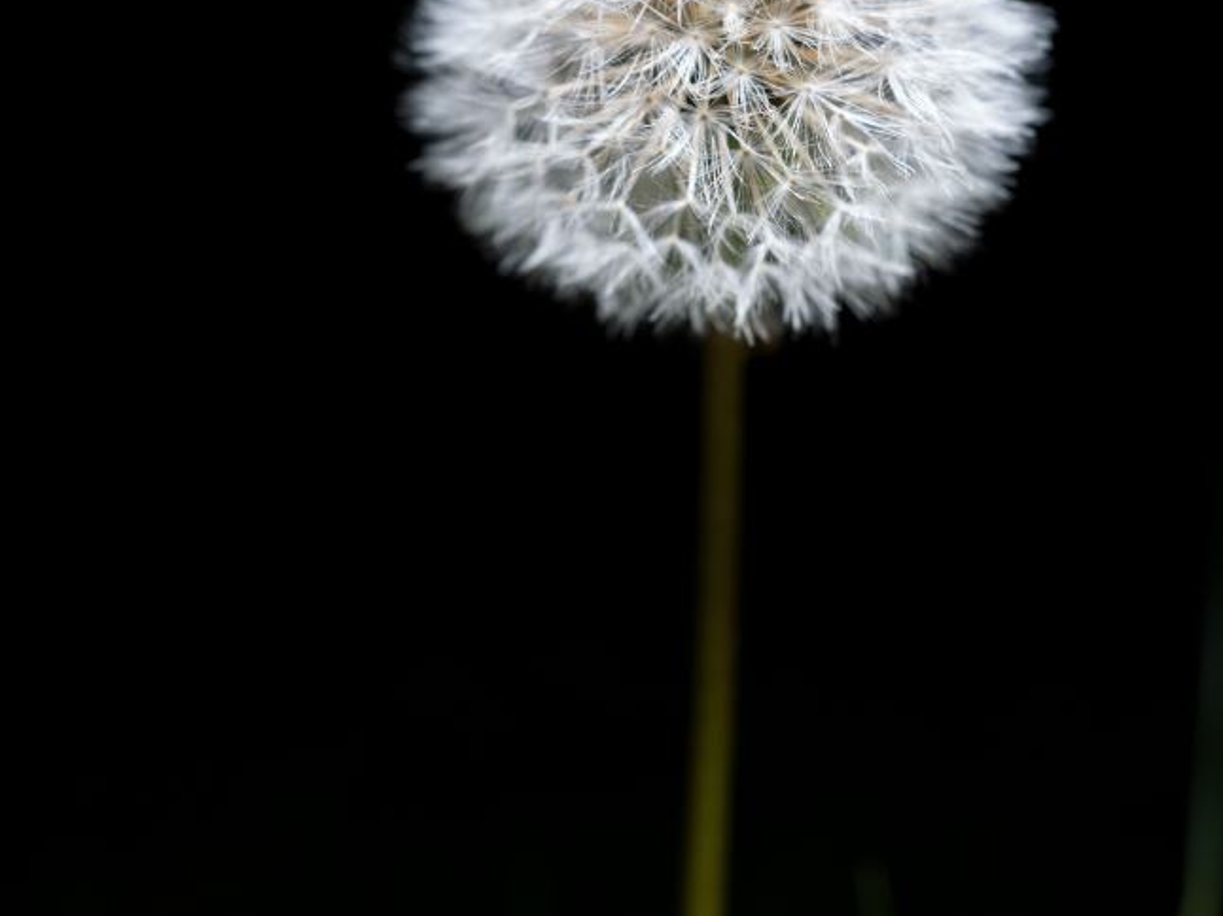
**which of the dandelion seed and the spot at pixel (356,40) does the camera see from farther away
Use a full sentence.**
Of the dandelion seed and the spot at pixel (356,40), the more remote from the camera is the spot at pixel (356,40).

**does the camera sit more than 50 cm from the thin stalk at (1199,856)
True or false?**
false

**Check if the spot at pixel (966,759) is closer to camera than the spot at pixel (966,84). True or false?**
false

**What's the distance to the spot at pixel (924,913) from the camera position? Use a full sentence.**
Measured from the camera, the spot at pixel (924,913) is 23.8 cm away.

**Find the distance between the thin stalk at (1199,856) and the dandelion seed at (731,53). Use a full sentence.**
The thin stalk at (1199,856) and the dandelion seed at (731,53) sit about 10.4 cm from each other.

